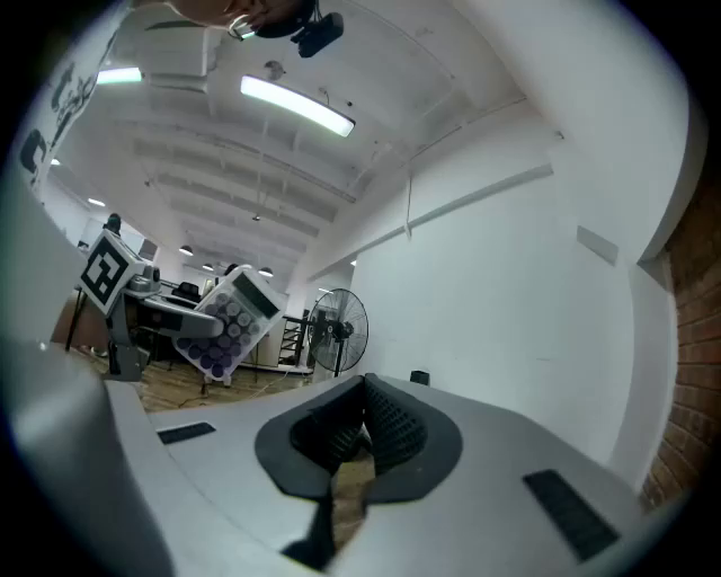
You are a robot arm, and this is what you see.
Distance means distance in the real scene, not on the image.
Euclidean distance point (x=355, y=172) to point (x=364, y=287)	225.0 cm
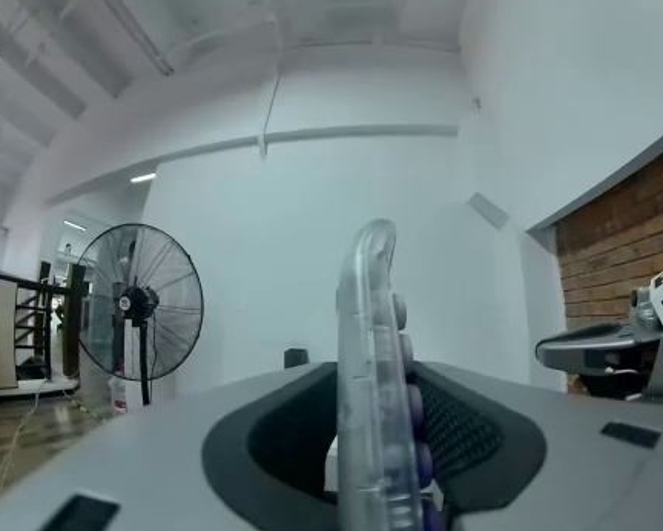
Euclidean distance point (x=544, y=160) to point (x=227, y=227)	180.3 cm
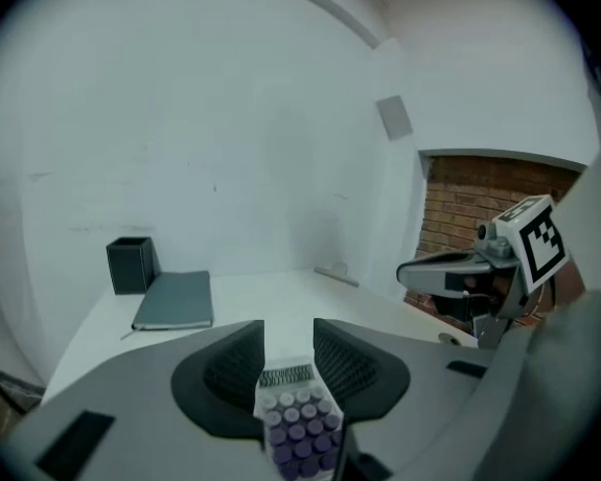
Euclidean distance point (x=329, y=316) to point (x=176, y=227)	48.1 cm
